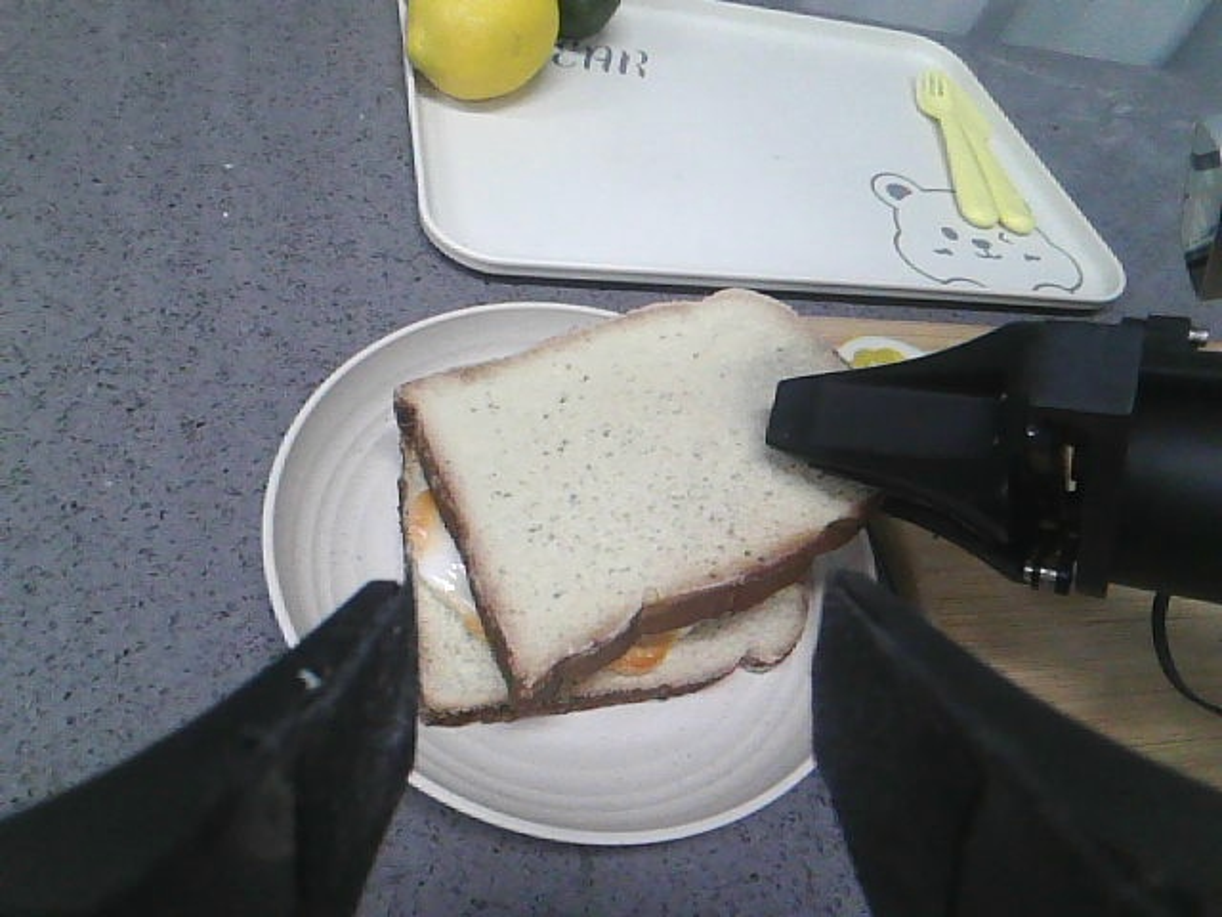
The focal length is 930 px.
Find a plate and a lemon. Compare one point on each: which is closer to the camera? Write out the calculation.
Plate: pixel (673, 768), depth ≈ 27.7 cm
Lemon: pixel (478, 48), depth ≈ 44.4 cm
Comparison: 27.7 < 44.4
Answer: plate
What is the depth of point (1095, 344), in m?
0.215
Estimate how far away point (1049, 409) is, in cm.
21.4
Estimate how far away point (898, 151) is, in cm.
55.7
